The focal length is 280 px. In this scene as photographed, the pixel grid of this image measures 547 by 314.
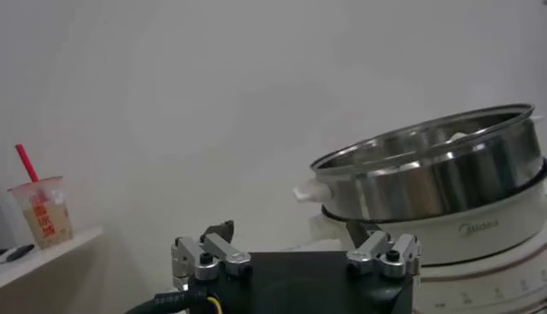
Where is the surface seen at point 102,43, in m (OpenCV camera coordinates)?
(-0.435, -0.301, 0.708)

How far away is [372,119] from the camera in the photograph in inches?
27.99

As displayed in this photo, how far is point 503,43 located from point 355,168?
2.181ft

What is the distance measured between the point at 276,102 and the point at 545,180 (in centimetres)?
52.5

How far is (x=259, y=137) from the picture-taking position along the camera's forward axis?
71.8 centimetres

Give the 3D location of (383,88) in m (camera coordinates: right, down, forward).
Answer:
(0.275, -0.184, 0.705)

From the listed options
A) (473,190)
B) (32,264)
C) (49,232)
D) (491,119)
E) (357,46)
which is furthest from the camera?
(357,46)

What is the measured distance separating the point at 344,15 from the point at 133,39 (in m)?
0.53

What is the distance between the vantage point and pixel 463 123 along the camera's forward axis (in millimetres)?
462

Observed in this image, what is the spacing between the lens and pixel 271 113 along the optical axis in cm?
71.3

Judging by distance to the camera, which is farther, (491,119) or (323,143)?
(323,143)

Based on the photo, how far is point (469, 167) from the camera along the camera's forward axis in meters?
0.28

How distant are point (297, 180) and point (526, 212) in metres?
0.47

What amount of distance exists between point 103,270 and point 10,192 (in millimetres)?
296

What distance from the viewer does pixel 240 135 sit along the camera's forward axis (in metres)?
0.72

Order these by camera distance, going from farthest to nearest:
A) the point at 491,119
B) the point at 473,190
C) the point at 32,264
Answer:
the point at 32,264
the point at 491,119
the point at 473,190

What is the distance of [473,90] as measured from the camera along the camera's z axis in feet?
2.30

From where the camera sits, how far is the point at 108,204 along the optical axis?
0.74 metres

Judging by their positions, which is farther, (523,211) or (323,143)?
(323,143)

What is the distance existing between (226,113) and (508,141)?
1.864 ft

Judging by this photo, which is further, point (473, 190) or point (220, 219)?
point (220, 219)

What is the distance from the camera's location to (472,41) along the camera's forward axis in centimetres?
69.2

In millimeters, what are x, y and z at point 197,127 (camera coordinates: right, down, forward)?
(-195, -87, 718)
